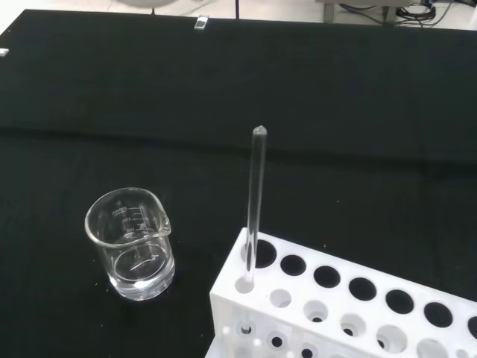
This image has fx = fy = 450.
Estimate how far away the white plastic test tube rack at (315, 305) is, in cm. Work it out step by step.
Real span: about 18.1 cm
Opposite edges: (210, 293), (443, 293)
Span in pixels = 443 - 210 = 233 px
Depth = focal length * real span / span in pixels = 450 * 18.1 / 233 = 35.0 cm
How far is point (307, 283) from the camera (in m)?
0.363
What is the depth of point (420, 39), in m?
0.756
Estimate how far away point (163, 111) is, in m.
0.647
